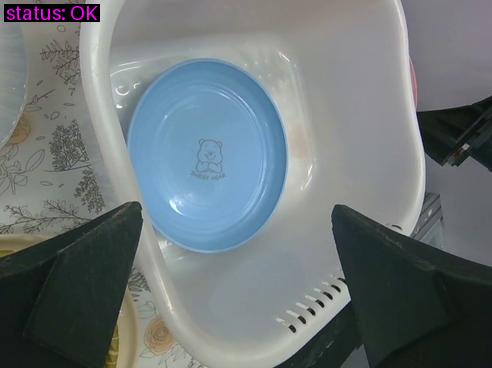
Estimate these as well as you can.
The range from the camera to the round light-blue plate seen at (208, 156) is 354 mm.
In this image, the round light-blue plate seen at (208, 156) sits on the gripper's left.
